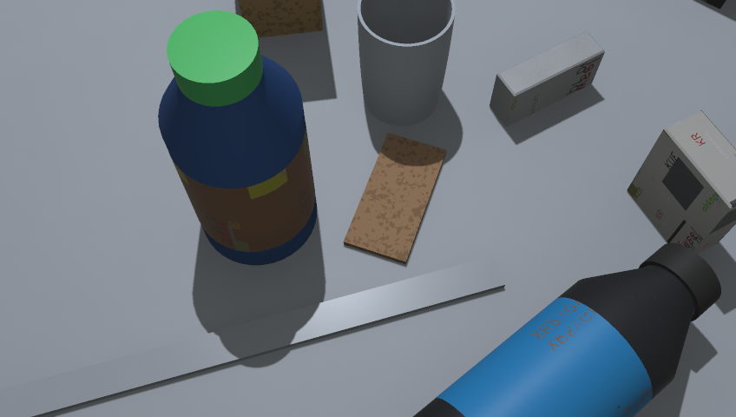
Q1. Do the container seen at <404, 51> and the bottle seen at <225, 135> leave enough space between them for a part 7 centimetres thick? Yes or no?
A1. no

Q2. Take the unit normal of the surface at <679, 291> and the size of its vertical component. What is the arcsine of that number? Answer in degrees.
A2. 61

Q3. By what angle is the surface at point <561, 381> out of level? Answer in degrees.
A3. 3

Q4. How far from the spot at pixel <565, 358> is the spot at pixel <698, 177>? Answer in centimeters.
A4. 10

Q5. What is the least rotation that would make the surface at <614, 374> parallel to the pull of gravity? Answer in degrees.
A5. 65

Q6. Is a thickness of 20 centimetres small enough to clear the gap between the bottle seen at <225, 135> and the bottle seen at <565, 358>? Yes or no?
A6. no

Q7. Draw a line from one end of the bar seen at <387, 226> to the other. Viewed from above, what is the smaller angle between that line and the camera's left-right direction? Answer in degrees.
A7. 70

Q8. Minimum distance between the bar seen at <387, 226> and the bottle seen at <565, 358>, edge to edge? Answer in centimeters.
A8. 6

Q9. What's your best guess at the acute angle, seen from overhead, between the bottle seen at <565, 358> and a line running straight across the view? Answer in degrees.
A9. 38

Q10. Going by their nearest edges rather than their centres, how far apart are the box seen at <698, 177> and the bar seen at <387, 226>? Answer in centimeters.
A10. 9

